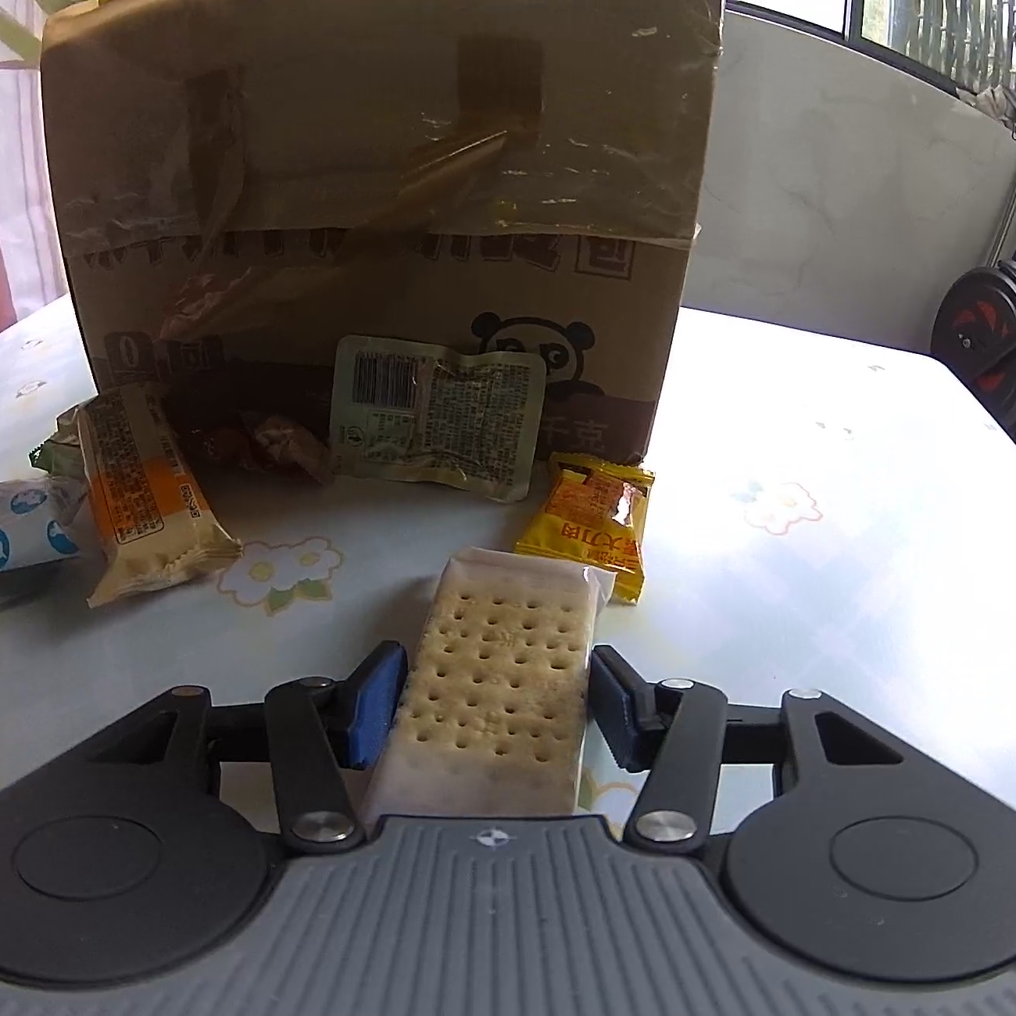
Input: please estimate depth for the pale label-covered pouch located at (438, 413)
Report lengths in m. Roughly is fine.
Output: Around 0.23m
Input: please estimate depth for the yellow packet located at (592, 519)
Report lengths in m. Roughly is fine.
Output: Around 0.20m
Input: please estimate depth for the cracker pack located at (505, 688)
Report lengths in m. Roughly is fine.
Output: Around 0.12m
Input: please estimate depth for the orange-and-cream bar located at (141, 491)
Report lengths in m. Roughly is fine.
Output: Around 0.18m
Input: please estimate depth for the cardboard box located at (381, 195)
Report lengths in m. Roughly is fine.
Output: Around 0.18m
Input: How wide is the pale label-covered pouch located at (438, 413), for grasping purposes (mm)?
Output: Around 54mm
